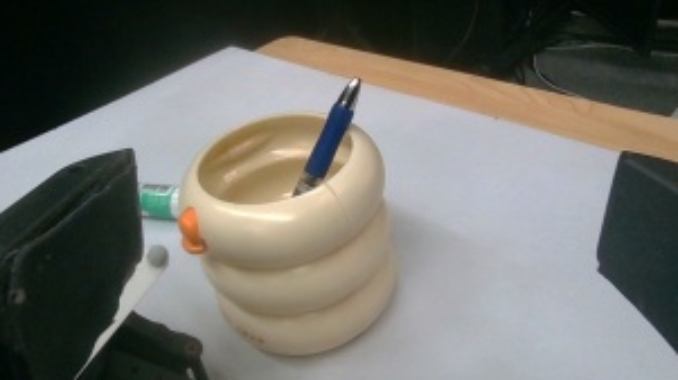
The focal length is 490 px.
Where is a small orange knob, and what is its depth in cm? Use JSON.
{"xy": [192, 241], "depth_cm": 22.1}
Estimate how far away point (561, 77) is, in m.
1.693
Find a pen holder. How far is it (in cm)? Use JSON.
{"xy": [298, 261], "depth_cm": 21.4}
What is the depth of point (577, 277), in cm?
26.6
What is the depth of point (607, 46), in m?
1.829
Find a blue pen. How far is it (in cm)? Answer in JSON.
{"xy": [341, 113], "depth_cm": 23.7}
